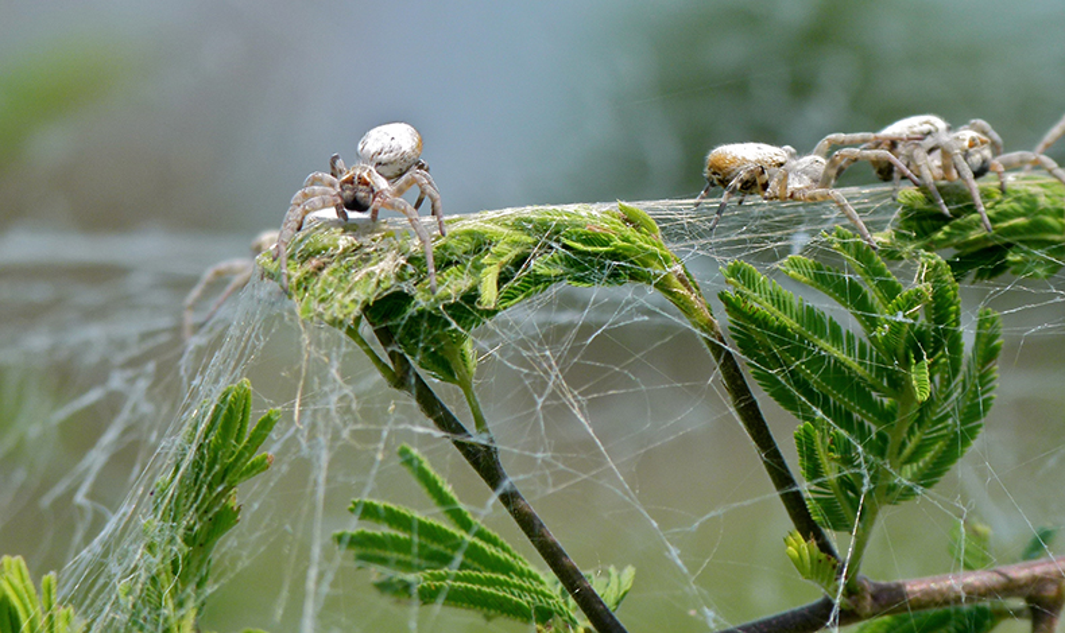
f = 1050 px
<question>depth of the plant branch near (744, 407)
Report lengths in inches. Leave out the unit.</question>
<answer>3.5</answer>
